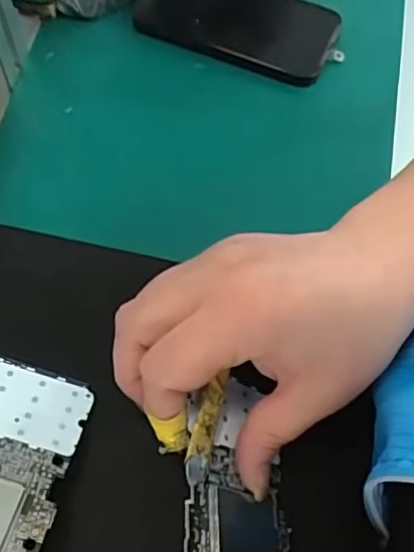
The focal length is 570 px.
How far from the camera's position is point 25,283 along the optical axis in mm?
280

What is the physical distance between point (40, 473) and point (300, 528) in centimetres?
11.9

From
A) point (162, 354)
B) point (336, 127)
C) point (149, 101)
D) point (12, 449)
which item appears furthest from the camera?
point (336, 127)

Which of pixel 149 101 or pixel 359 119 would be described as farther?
pixel 359 119

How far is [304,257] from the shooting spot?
0.234 meters

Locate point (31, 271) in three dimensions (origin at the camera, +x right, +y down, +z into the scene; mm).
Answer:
(-88, -2, 283)

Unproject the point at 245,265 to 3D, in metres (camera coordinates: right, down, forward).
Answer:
(0.015, -0.004, 0.227)

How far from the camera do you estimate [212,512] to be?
219 millimetres

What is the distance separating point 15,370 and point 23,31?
0.309m

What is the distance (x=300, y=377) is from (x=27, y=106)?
1.140 feet

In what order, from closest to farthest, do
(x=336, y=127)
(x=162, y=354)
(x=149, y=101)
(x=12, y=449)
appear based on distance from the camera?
(x=162, y=354) < (x=12, y=449) < (x=149, y=101) < (x=336, y=127)

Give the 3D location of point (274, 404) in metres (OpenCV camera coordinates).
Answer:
(0.027, 0.052, 0.232)

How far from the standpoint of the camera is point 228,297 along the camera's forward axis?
0.217 metres

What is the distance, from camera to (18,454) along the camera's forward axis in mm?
241

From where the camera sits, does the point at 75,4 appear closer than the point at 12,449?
No

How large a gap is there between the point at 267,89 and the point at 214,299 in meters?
0.299

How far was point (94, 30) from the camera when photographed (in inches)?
18.81

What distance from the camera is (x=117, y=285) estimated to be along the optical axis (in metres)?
0.287

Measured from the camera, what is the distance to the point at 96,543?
0.251 meters

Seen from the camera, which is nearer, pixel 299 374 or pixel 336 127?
pixel 299 374

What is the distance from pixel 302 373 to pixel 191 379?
0.045 metres

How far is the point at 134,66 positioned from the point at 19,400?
307 millimetres

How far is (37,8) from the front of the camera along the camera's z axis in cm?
47.2
